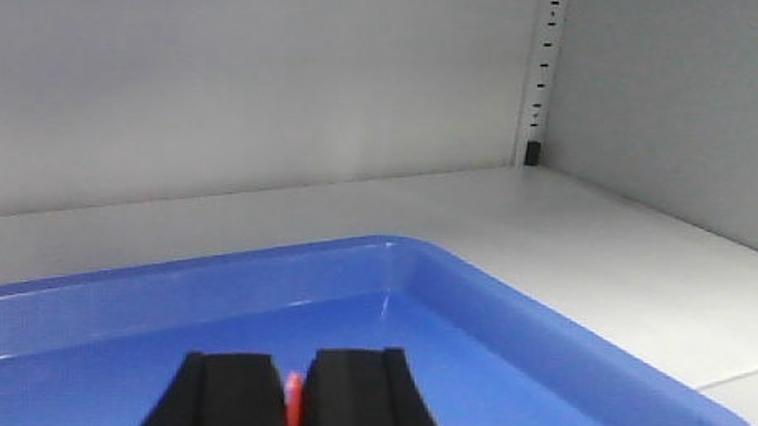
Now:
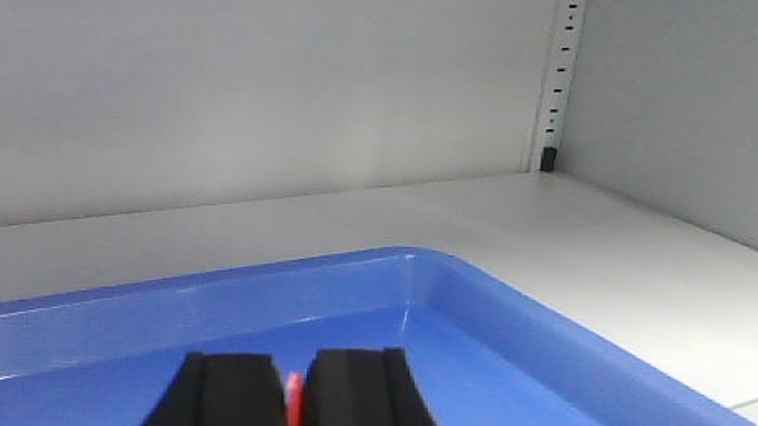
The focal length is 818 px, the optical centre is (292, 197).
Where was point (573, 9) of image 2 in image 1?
[555, 5]
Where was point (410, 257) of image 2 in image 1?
[391, 245]
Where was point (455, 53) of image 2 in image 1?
[440, 49]
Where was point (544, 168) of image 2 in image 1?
[529, 161]
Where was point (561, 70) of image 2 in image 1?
[544, 65]
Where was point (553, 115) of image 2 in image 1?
[536, 110]
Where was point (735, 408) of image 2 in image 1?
[701, 389]
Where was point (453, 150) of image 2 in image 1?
[439, 143]
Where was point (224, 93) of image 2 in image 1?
[214, 87]
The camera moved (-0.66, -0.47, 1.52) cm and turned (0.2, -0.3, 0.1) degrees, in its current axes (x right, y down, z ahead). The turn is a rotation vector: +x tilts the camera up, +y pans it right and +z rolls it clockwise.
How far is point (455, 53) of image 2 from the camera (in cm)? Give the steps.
Same point in image 1: (440, 49)
Lens distortion: small
Without the rotation = (440, 49) rotated by (-0.2, 0.3, -0.1) degrees = (444, 52)
Parallax in x = 444 − 455 = -11 px
Pixels from centre = 444 − 292 = 152 px
Depth = (focal length × move right − pixels from centre × move ahead) / parallax = (818 × (-0.66) − 152 × 1.52) / (-11) = (-539.88 − 231.04) / (-11) = -770.92 / (-11) = 70.1 cm
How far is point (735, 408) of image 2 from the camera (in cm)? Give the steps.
Same point in image 1: (701, 389)
Lens distortion: small
Without the rotation = (701, 389) rotated by (-0.2, 0.3, -0.1) degrees = (707, 392)
Parallax in x = 707 − 735 = -28 px
Pixels from centre = 707 − 292 = 415 px
Depth = (focal length × move right − pixels from centre × move ahead) / parallax = (818 × (-0.66) − 415 × 1.52) / (-28) = (-539.88 − 630.8) / (-28) = -1170.68 / (-28) = 41.8 cm
